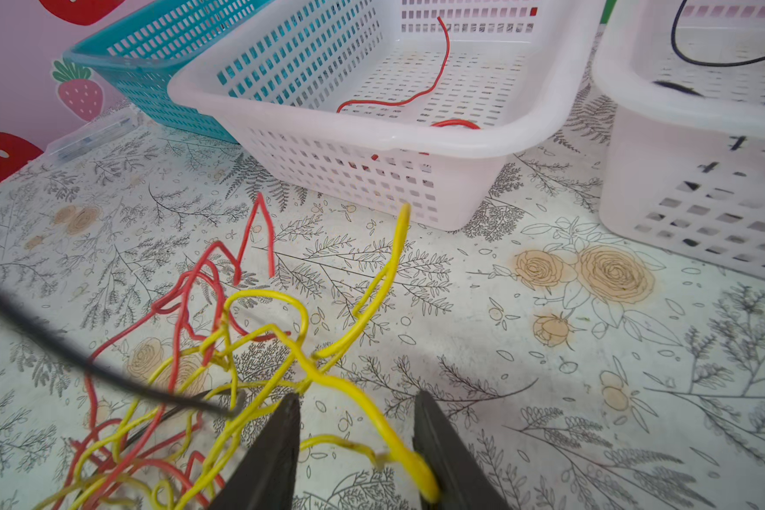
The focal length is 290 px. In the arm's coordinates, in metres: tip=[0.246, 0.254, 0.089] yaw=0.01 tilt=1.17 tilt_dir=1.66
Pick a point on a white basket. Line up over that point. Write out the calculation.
White basket: pixel (328, 47)
Going straight down, the gripper lands at: (383, 445)
Error right in the image ≈ -0.030 m
Error up in the image ≈ 0.351 m
Image right, in the arm's axes = (cos(yaw), sin(yaw)) = (cos(0.01), sin(0.01)) = (1.000, 0.010)
Image up, in the arm's axes = (-sin(yaw), cos(yaw)) = (-0.010, 1.000)
Move = error right · image right + error up · image up = -0.030 · (1.000, 0.010) + 0.351 · (-0.010, 1.000) = (-0.034, 0.351) m
New position = tip + move = (0.246, 0.254) + (-0.034, 0.351) = (0.212, 0.605) m
Length of the move = √((-0.034)² + 0.351²) = 0.353 m
Lined up already (within 0.02 m)? 0.353 ≥ 0.02, so no
